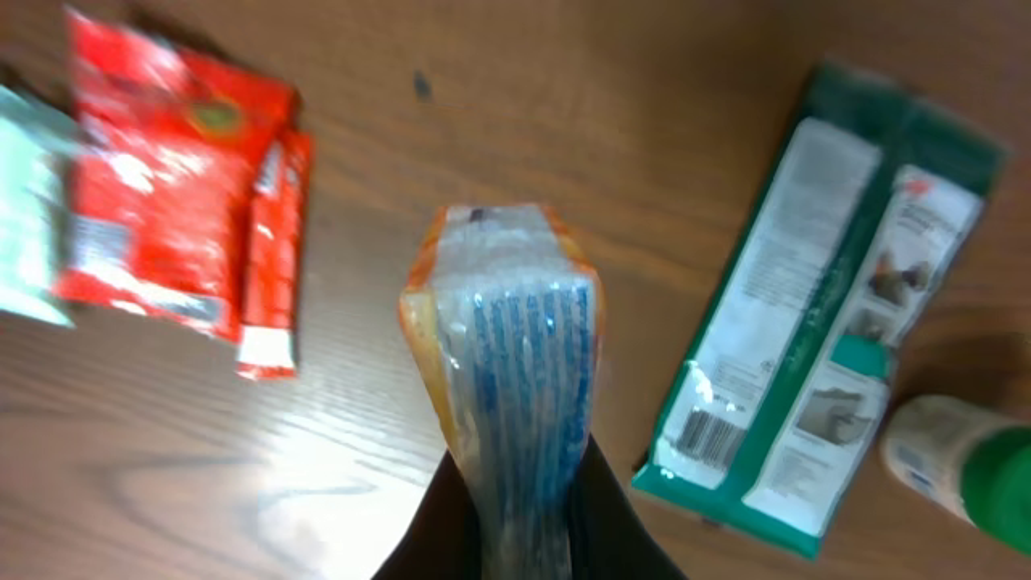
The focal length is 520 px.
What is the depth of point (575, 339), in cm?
6.8
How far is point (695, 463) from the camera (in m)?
0.340
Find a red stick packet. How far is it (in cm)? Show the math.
Location: (266, 361)
Edges: (266, 377), (283, 134)
Apparent size = √((283 − 266)² + (377 − 134)²) = 244 px
Real size ≈ 15.1 cm
Distance from the camera = focal length × real size ÷ apparent size = 520 × 15.1 ÷ 244 = 32.2 cm
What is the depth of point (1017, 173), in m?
0.341
